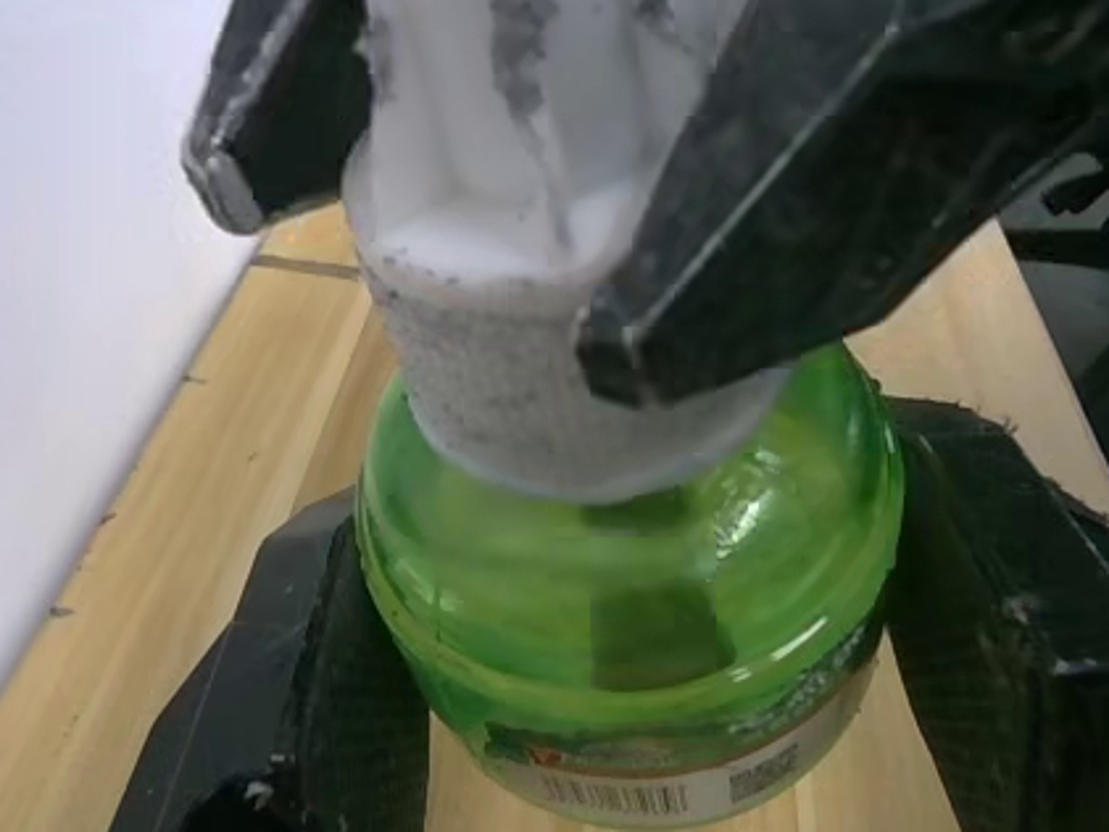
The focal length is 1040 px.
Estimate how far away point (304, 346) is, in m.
0.320
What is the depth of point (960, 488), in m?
0.073
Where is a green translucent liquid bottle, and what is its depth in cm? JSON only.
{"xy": [644, 662], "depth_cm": 6.7}
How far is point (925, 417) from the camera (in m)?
0.082
